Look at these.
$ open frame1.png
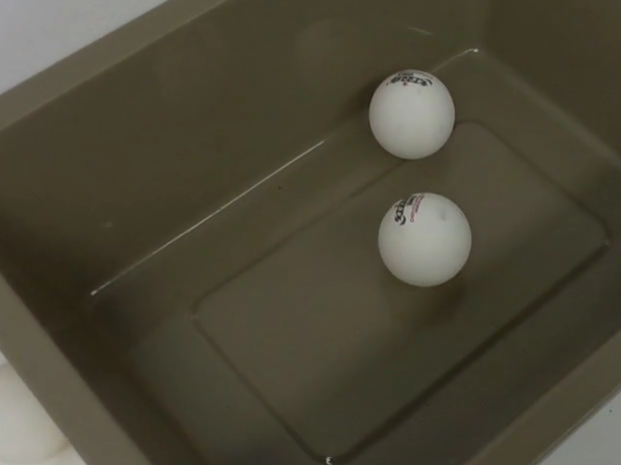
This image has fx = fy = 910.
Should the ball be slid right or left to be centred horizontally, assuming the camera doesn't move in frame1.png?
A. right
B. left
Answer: B
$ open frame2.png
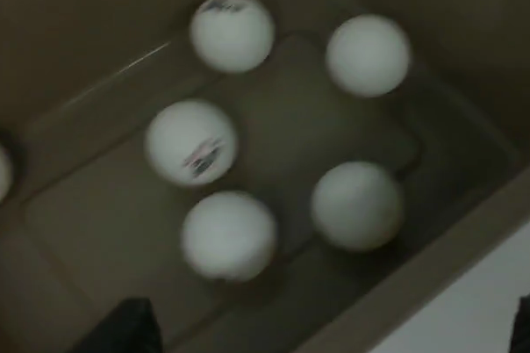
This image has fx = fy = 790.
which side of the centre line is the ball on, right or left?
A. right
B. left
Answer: A
